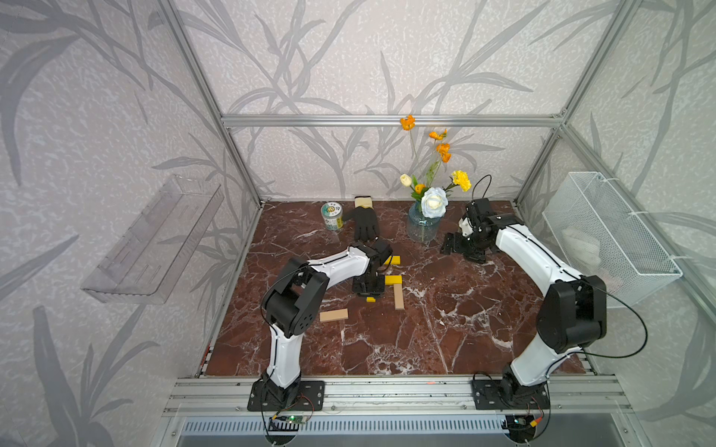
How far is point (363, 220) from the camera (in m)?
1.15
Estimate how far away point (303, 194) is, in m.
1.25
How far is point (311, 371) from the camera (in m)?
0.80
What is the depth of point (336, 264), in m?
0.60
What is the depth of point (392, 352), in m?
0.83
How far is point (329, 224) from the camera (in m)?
1.10
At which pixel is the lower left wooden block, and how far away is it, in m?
(340, 314), 0.895 m
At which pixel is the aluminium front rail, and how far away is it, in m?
(187, 396), 0.767 m
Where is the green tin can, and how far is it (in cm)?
(332, 212), 108.4 cm
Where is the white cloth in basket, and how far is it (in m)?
(583, 249), 0.777 m
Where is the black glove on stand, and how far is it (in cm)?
(364, 219), 115.8 cm
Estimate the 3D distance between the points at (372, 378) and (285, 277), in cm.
46.8
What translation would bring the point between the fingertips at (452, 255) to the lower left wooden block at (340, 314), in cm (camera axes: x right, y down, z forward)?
-36.6, 19.2, -0.4
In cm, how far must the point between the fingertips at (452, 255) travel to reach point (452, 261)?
14.8
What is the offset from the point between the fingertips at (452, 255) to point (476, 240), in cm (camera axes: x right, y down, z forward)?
2.2, -5.7, -15.6
